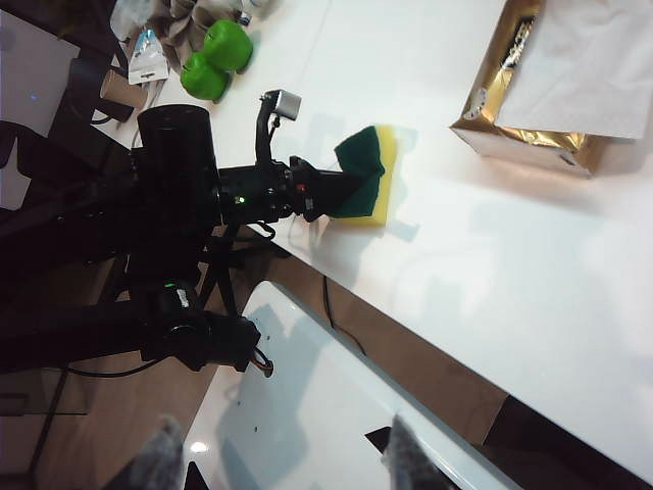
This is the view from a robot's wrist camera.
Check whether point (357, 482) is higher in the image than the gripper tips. no
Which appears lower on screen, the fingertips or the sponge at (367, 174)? the fingertips
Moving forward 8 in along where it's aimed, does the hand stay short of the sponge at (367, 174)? yes
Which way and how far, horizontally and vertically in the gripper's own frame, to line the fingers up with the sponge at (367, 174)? right 3.8 cm; down 11.1 cm
